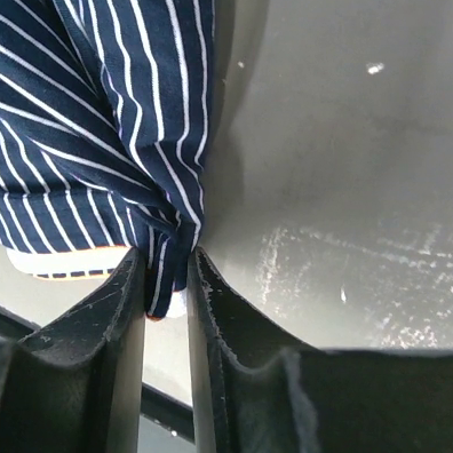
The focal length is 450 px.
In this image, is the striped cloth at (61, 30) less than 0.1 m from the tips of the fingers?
yes
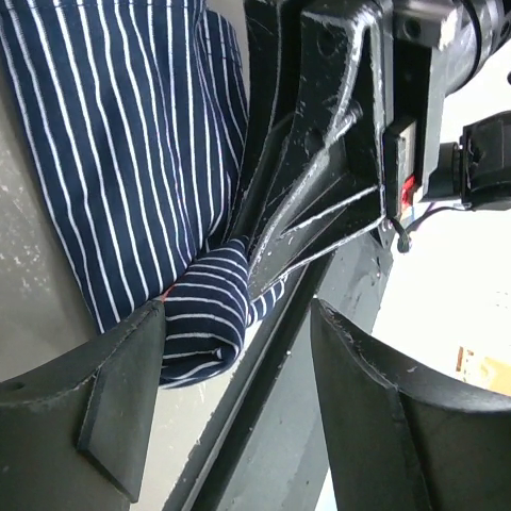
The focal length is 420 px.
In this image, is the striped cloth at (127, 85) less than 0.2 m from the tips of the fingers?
yes
